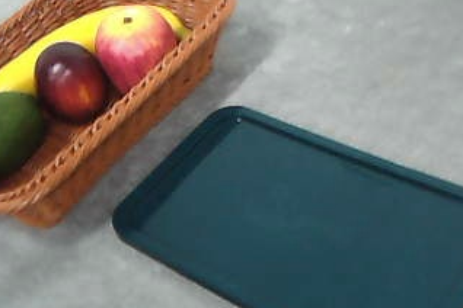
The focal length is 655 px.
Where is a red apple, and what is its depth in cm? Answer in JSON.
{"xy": [135, 44], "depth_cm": 52.4}
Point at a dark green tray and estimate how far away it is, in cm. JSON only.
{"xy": [318, 240], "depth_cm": 47.1}
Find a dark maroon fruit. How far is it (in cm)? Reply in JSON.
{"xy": [70, 78], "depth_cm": 53.3}
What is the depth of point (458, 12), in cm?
61.7
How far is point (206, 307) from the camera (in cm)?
45.4
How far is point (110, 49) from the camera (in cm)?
53.2
